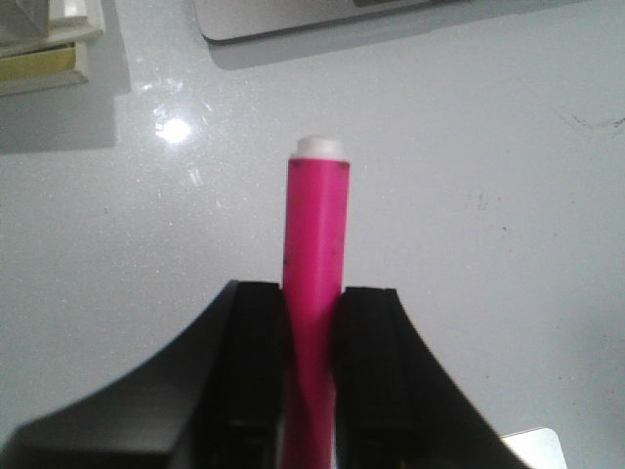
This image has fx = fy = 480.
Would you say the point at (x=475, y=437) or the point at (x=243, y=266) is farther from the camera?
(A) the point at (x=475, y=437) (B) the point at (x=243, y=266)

B

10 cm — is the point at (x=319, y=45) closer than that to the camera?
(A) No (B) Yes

A

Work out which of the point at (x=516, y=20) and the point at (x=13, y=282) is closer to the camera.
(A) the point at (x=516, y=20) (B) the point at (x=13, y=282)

B

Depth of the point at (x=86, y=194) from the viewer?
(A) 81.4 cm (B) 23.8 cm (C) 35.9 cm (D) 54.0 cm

B

